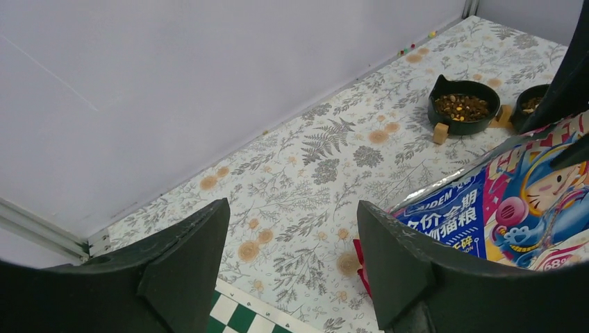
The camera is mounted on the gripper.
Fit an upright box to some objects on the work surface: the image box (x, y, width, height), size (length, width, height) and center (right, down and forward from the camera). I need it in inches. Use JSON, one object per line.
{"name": "small wooden block", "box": [433, 123, 16, 21], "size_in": [0.9, 0.6, 1.8], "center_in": [11.3, -2.3, 23.1]}

